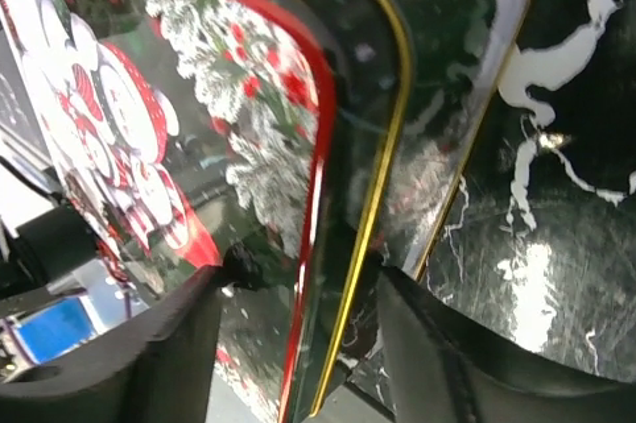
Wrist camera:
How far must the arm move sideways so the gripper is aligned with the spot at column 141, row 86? 39 mm left
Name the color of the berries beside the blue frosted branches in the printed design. The branches are white; the berries are red.
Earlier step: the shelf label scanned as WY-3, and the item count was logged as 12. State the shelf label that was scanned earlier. WY-3
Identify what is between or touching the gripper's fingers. Glossy dark pieces with red and gold edges
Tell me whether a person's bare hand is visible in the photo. No, there is no bare hand visible in the photo.
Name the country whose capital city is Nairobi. Kenya
